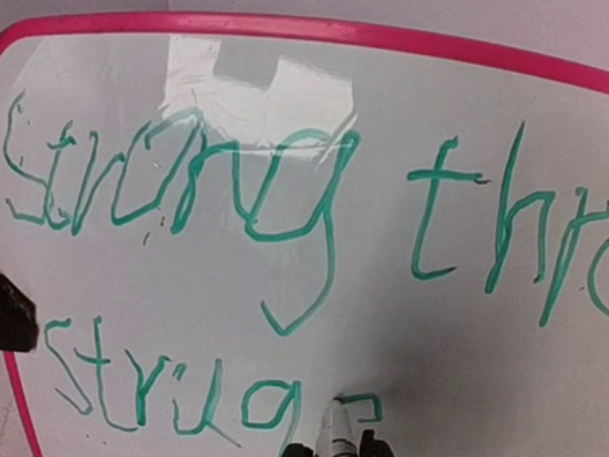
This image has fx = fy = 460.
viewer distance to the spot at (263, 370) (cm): 14.1
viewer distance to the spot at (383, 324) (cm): 12.9
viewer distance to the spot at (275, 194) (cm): 12.4
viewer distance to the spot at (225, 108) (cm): 12.0
